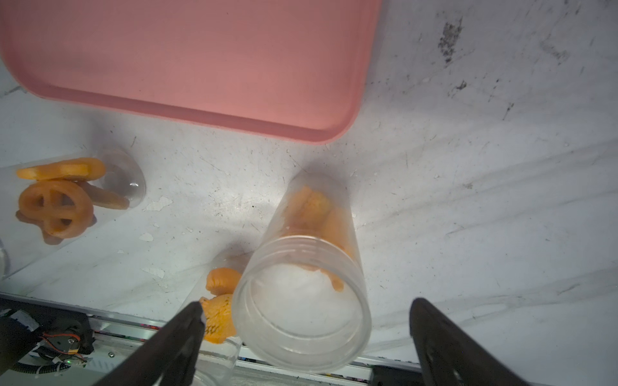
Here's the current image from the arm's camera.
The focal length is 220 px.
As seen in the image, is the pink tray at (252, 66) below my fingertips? No.
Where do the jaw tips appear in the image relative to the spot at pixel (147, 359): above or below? Above.
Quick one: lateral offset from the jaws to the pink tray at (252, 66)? 4.5 centimetres left.
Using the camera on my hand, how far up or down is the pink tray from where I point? 9.2 centimetres up.
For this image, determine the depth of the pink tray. 17.6 centimetres.
